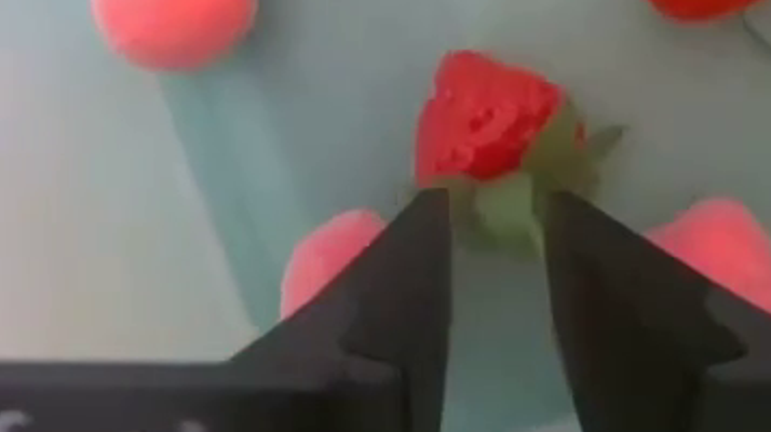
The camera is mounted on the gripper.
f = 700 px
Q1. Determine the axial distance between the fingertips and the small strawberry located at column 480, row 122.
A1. 0.015 m ahead.

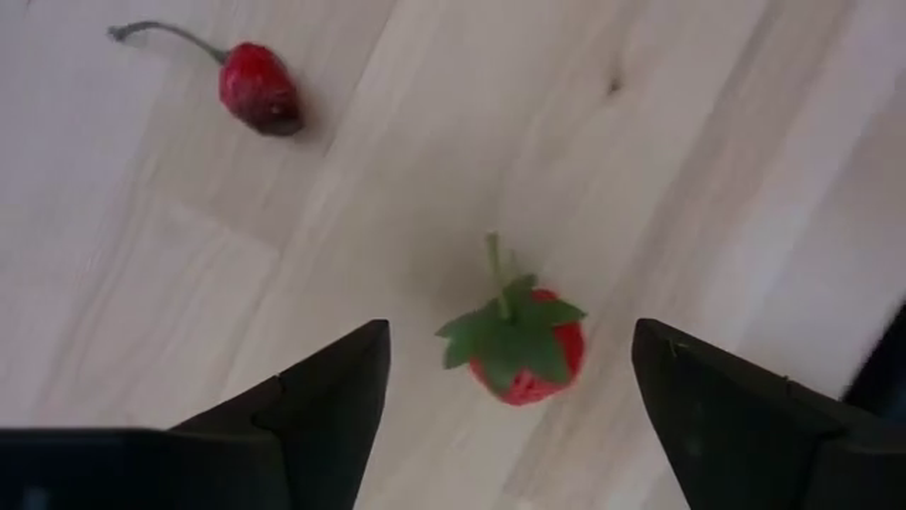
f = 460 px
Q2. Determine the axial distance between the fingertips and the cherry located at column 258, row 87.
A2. 0.023 m ahead.

